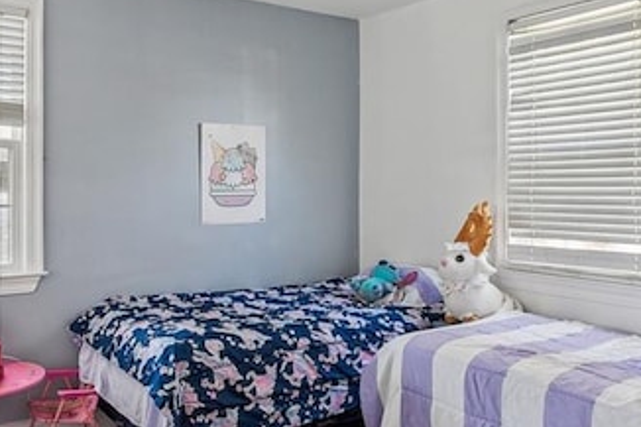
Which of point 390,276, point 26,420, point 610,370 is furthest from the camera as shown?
point 390,276

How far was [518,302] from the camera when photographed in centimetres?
370

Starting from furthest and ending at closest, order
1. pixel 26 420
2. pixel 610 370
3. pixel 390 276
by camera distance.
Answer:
pixel 390 276 → pixel 26 420 → pixel 610 370

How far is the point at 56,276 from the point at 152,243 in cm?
58

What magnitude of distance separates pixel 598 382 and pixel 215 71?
2.69 meters

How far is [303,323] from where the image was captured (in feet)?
10.3

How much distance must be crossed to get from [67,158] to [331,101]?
190cm

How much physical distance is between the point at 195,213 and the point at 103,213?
0.58 meters

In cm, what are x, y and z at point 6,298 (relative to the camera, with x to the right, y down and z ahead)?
(-161, 43, 317)

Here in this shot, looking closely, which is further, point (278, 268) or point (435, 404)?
point (278, 268)

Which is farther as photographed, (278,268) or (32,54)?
(278,268)

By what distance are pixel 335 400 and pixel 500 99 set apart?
6.22ft

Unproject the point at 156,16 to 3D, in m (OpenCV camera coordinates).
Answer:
(-0.96, -1.14, 3.67)

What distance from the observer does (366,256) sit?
461cm

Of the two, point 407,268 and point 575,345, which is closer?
point 575,345

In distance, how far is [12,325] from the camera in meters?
3.19

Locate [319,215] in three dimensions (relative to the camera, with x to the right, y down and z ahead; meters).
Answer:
(-0.02, 0.01, 4.46)

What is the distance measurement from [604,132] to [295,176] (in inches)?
73.2

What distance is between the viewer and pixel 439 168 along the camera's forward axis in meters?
4.08

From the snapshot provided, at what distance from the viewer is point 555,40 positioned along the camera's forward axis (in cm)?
349

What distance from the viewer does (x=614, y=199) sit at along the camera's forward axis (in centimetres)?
329

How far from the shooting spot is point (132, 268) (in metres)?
3.60

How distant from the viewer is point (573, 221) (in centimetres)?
345
